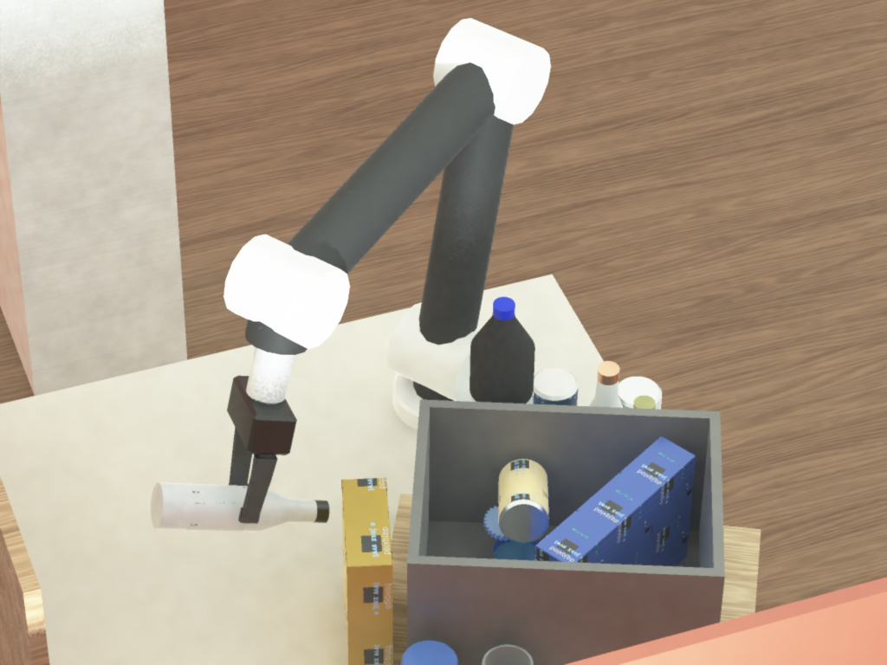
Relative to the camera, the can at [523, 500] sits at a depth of 392 centimetres.
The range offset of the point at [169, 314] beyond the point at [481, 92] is 121 centimetres.
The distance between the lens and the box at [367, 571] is 378 centimetres.
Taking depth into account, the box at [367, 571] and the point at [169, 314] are 147 centimetres apart.
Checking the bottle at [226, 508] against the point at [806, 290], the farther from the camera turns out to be the point at [806, 290].
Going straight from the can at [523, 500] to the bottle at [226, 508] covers 39 centimetres.
